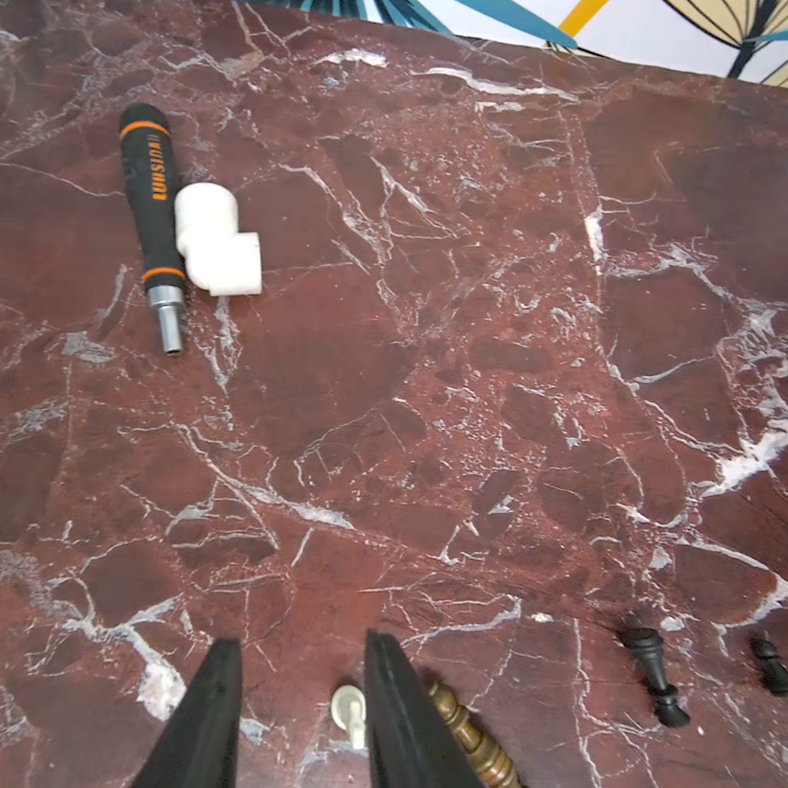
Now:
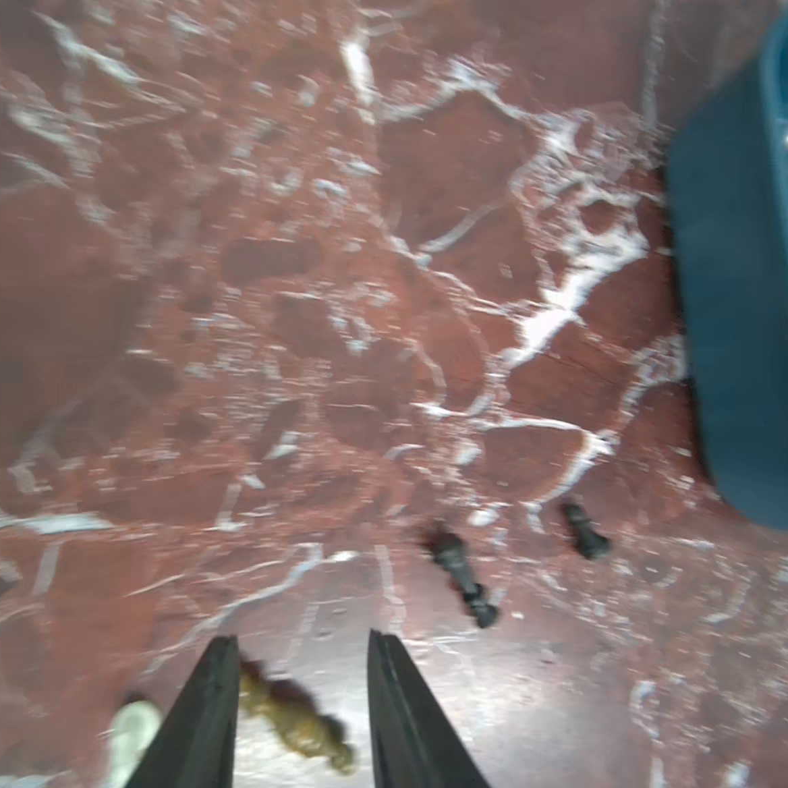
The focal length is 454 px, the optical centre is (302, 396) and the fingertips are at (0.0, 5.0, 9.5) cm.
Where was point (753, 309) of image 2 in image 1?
out of view
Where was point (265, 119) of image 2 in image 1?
[518, 255]
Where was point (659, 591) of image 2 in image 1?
out of view
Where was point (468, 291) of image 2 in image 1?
[672, 422]
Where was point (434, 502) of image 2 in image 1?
[627, 595]
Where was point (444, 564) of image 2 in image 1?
[634, 653]
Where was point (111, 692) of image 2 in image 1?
[331, 670]
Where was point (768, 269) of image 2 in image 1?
out of view
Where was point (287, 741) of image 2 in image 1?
[479, 768]
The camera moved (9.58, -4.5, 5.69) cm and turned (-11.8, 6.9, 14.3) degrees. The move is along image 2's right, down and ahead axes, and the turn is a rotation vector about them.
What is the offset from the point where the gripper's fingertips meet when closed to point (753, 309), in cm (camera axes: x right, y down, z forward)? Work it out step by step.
Same point in image 1: out of view, so can't triangulate
Depth ≈ 20.8 cm
Right of the camera ≈ 20.8 cm
Down from the camera ≈ -3.7 cm
From the fingertips = (right, down, depth) - fingertips = (20.8, -3.7, 20.8) - (0.0, 5.0, 9.5) = (20.8, -8.7, 11.3) cm
Between the fingers? no
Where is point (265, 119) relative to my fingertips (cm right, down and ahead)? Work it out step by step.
Same point in image 1: (518, 255)
Lens distortion: small
Corrected for the turn = (518, 255) rotated by (11.8, -6.9, -14.3) degrees = (418, 107)
Parallax in x = 418 - 265 = 153 px
Pixels from centre = 418 - 302 = 116 px
Depth = (focal length × move right - pixels from centre × move ahead) / parallax = (454 × 9.58 - 116 × 5.69) / 153 = (4349.32 - 660.04) / 153 = 3689.28 / 153 = 24.1 cm
Right of the camera ≈ -2.0 cm
Down from the camera ≈ -13.8 cm
From the fingertips = (right, down, depth) - fingertips = (-2.0, -13.8, 24.1) - (0.0, 5.0, 9.5) = (-2.0, -18.8, 14.6) cm
Between the fingers? no
